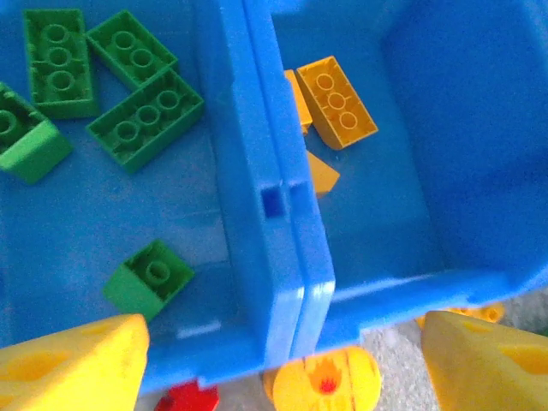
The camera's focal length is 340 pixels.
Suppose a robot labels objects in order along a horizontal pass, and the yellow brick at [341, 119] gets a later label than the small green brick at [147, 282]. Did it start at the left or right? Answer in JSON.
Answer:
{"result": "left"}
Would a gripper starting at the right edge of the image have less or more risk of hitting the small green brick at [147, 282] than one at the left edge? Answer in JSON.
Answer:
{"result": "less"}
